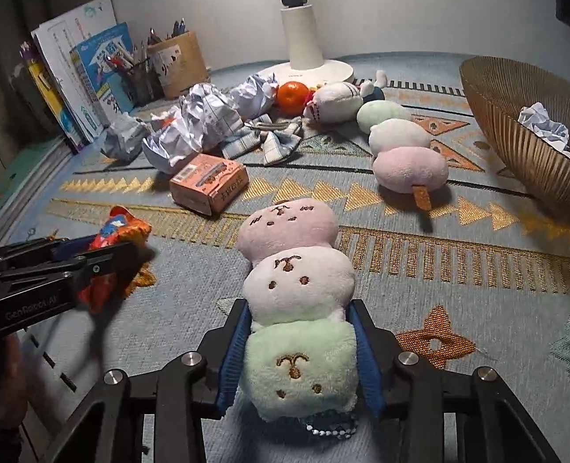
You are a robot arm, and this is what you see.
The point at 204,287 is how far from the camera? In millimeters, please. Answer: Depth: 164 millimetres.
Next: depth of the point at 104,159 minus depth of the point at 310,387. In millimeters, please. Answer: Approximately 271 millimetres.
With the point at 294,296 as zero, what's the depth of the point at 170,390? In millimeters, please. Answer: About -38 millimetres.
